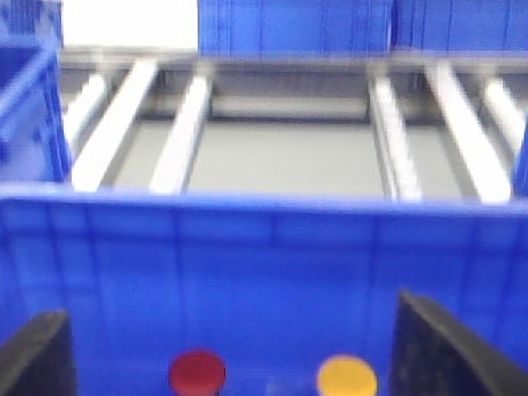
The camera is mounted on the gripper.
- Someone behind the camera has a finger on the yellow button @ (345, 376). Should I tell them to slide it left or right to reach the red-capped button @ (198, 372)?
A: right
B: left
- B
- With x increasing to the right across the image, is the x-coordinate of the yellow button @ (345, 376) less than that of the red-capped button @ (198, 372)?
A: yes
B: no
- B
